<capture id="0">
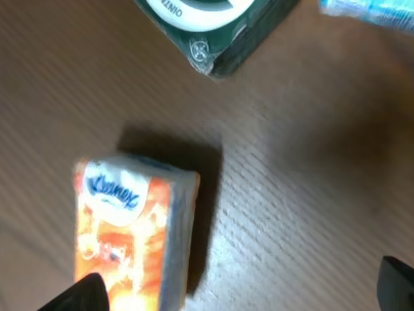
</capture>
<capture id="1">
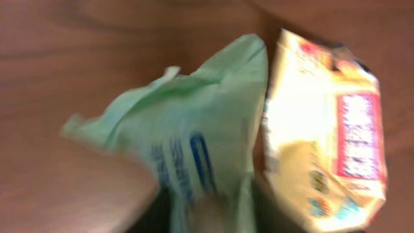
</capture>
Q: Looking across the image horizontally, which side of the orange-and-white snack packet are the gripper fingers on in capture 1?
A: left
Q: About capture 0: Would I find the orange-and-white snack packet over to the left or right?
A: left
